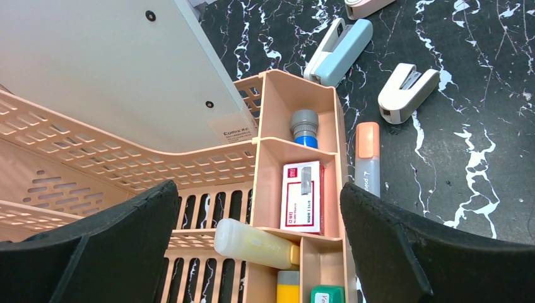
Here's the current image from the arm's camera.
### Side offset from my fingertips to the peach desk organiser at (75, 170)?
22.2 cm left or so.

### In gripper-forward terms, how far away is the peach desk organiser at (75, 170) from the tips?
Estimated 11.0 cm.

